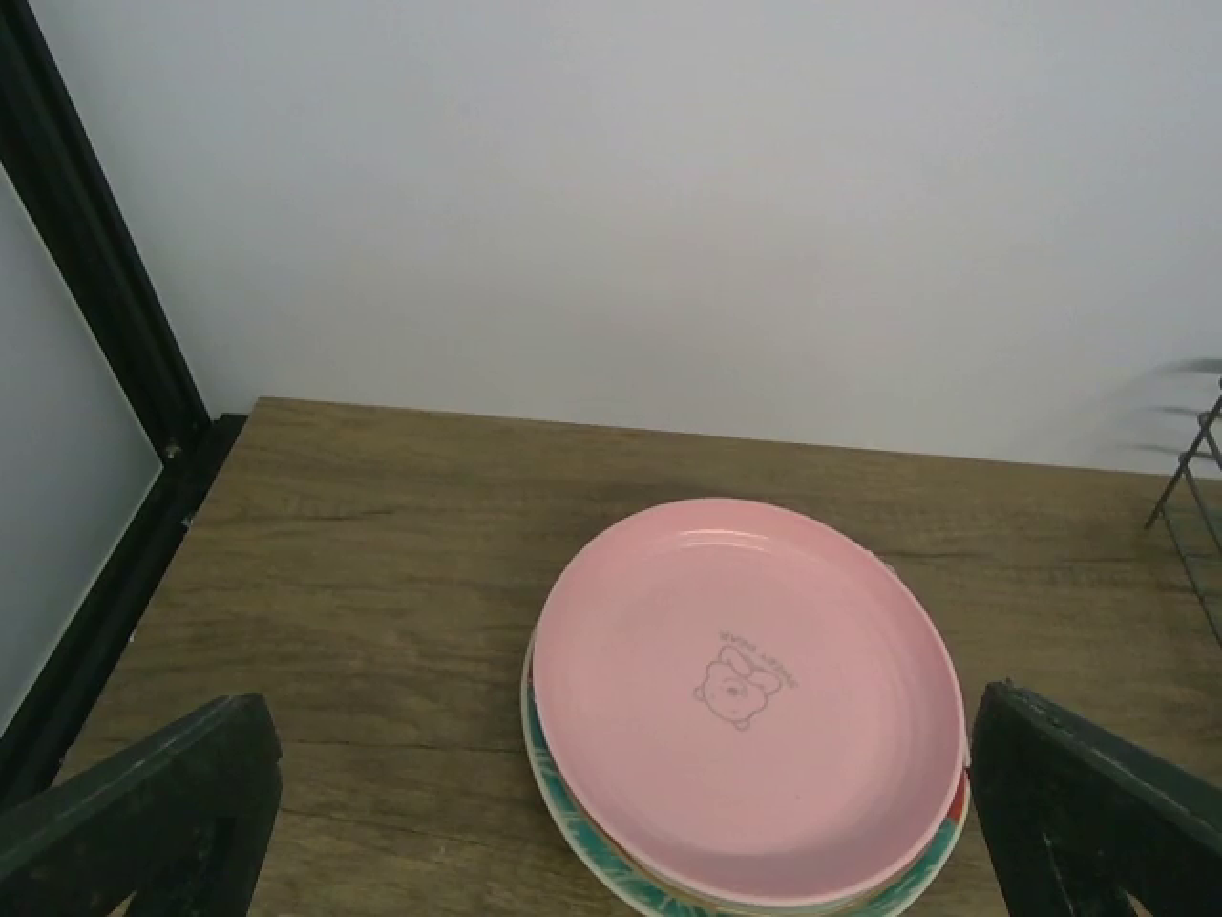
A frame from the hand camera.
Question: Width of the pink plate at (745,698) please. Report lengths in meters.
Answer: 0.195 m

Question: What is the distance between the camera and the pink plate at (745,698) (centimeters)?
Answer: 35.9 cm

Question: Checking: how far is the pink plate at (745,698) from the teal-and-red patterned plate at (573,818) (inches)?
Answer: 3.9 in

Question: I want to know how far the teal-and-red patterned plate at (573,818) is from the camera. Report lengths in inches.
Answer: 12.4 in

